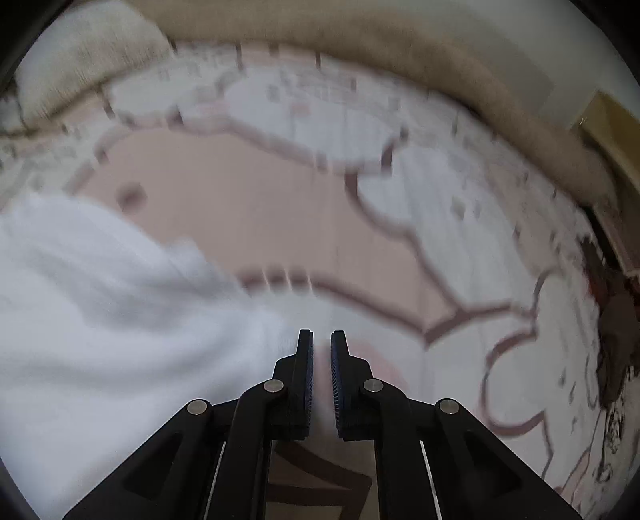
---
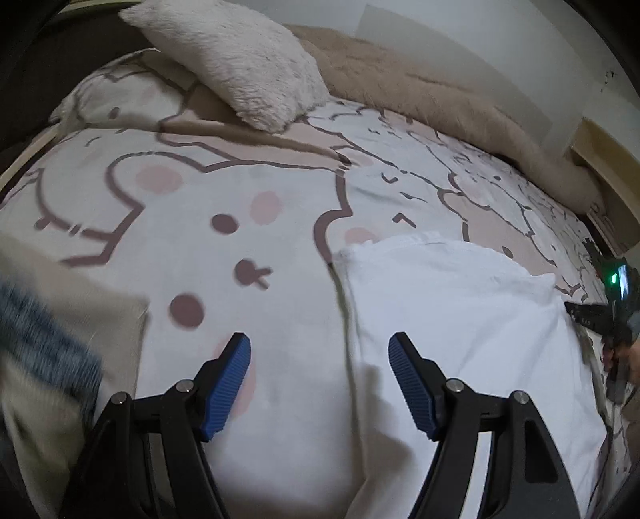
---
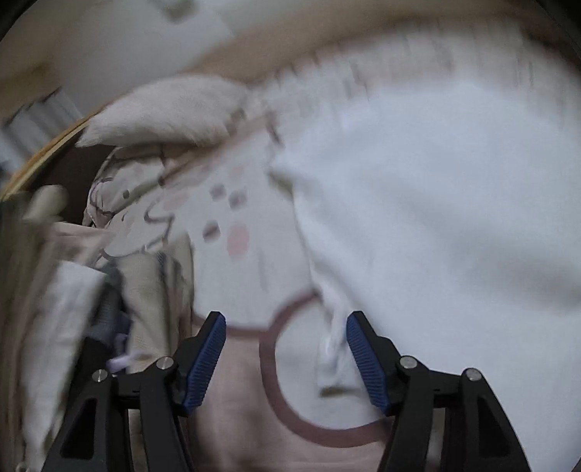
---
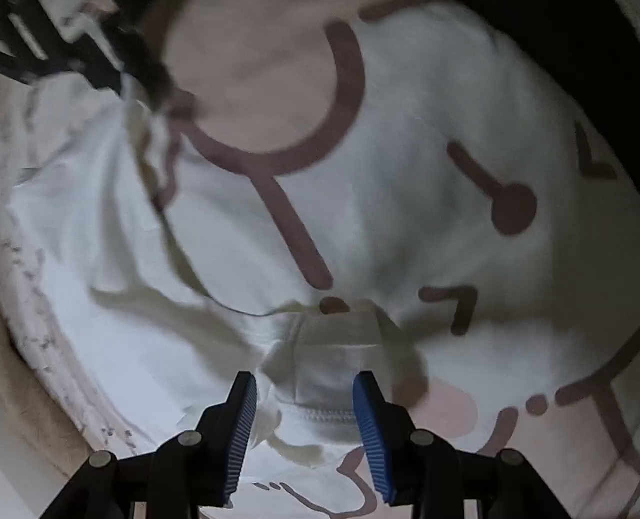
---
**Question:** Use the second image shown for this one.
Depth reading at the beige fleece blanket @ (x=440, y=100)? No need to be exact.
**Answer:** 55 centimetres

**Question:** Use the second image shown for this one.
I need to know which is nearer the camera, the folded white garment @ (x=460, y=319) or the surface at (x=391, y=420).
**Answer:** the surface at (x=391, y=420)

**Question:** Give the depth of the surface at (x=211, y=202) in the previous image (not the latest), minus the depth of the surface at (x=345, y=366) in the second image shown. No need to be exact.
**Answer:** 15 centimetres

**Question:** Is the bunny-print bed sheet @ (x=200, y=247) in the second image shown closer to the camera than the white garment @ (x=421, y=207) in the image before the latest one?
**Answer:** no

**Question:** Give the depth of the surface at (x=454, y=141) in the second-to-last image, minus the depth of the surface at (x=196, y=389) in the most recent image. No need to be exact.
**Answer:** -8 centimetres

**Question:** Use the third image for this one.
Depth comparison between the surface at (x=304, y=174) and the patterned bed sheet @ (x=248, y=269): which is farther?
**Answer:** the surface at (x=304, y=174)

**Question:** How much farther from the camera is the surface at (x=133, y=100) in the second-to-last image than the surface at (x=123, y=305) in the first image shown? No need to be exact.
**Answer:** 29 centimetres

